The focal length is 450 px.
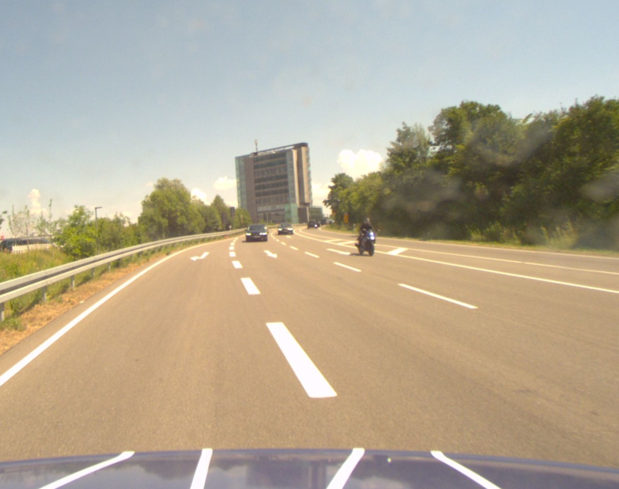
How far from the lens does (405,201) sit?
4452 centimetres

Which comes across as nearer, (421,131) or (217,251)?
(217,251)

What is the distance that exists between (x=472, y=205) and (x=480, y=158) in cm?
325

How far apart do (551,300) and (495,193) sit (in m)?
24.2

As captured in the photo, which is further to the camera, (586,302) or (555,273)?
(555,273)

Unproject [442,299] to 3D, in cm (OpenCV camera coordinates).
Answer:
(250, 110, 994)

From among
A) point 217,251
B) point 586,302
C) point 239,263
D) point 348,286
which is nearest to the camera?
point 586,302

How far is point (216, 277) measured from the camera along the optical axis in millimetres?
13666

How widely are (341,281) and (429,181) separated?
2871cm

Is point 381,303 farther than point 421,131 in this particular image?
No

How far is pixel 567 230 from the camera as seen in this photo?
2584 centimetres

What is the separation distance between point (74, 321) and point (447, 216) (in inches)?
1350

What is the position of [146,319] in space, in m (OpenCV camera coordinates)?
(-3.00, 1.38, 7.71)

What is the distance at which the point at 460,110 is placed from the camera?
120 feet

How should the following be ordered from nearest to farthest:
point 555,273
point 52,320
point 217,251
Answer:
point 52,320
point 555,273
point 217,251

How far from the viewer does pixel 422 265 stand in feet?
55.6

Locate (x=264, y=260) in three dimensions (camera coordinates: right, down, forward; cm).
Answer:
(-216, 68, 1964)

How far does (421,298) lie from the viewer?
10072 mm

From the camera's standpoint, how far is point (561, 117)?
28517mm

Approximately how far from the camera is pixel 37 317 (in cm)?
738

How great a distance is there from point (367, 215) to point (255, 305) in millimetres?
52984

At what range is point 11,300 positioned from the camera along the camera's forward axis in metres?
6.58

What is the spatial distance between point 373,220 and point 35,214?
140ft
